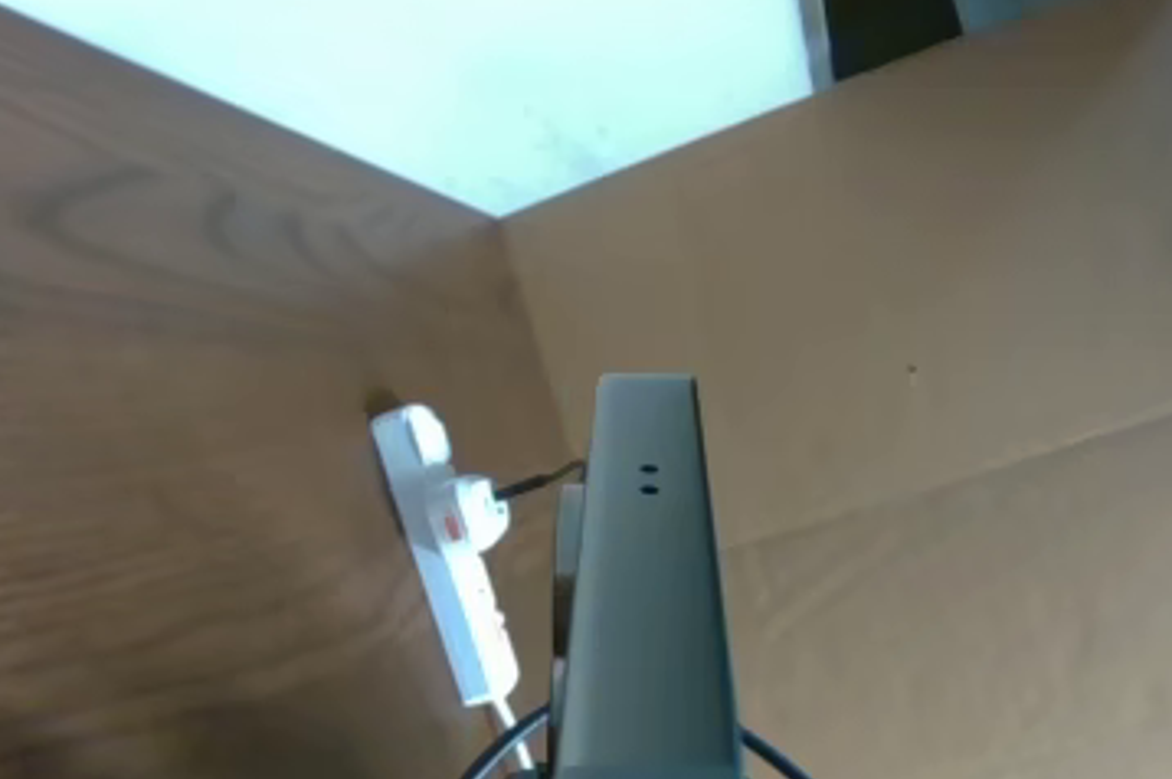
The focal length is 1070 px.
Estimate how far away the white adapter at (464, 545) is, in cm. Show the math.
True span ≈ 20.0 cm
Endpoints: (418, 408), (511, 684)
Span in pixels = √((511 - 418)² + (684 - 408)²) = 291 px
Distance = focal length · true span / span in pixels = 1070 · 20.0 / 291 = 73.5 cm
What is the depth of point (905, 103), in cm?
102.9
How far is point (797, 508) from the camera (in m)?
1.07
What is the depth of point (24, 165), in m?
0.47
